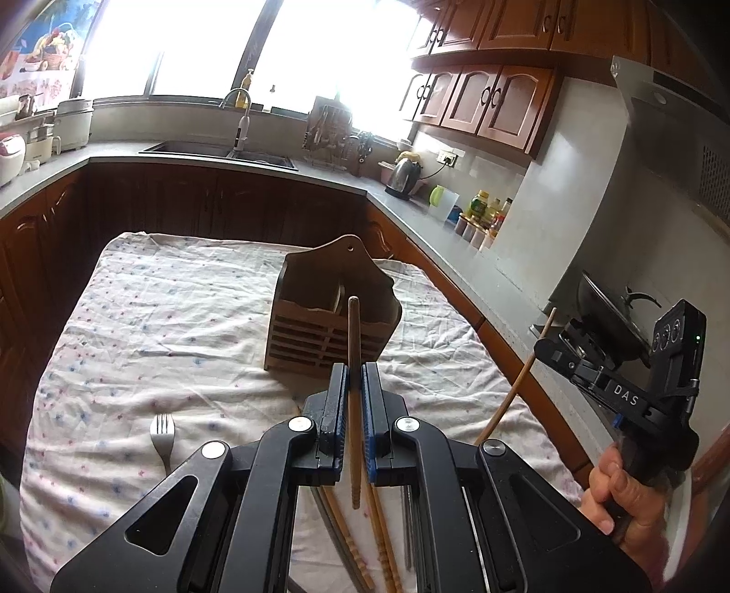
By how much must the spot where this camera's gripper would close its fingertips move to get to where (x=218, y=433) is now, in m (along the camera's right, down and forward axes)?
(-0.145, 0.112, 0.130)

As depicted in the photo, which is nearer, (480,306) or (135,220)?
(480,306)

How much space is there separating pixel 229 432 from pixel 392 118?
6.869 ft

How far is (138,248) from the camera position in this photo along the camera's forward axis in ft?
1.485

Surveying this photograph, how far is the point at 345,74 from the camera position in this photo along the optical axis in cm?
149.9

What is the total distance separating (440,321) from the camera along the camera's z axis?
0.607 m

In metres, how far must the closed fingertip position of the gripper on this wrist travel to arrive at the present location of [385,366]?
0.326

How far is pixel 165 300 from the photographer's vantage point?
38.6 cm

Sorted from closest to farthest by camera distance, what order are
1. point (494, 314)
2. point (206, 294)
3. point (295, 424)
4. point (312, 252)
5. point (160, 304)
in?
point (295, 424) → point (312, 252) → point (160, 304) → point (206, 294) → point (494, 314)

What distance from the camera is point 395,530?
22.6cm

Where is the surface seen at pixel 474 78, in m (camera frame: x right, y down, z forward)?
(0.614, -1.101, 0.977)

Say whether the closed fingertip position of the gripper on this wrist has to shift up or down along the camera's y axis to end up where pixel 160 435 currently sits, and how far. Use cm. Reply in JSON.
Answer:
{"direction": "down", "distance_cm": 10.7}

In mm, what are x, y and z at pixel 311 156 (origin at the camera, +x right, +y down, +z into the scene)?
(-237, -857, 1523)

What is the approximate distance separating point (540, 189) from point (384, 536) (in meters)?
1.092

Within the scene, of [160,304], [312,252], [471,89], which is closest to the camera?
[312,252]

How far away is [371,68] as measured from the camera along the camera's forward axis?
1.511 meters

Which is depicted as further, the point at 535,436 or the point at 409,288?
the point at 409,288

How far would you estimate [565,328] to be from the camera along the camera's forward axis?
0.633m

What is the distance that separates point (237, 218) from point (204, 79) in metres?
1.155

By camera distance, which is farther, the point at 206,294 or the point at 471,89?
the point at 471,89

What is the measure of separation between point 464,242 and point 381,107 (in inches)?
52.15

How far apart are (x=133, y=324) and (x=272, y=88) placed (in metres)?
1.694

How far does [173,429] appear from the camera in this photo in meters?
0.235

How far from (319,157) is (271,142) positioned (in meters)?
0.328

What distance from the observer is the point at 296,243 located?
1.389 meters

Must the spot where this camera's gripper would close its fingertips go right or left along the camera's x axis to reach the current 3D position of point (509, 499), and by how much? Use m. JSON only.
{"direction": "right", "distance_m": 0.035}

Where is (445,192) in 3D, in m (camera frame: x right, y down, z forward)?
(0.464, -0.527, 1.269)
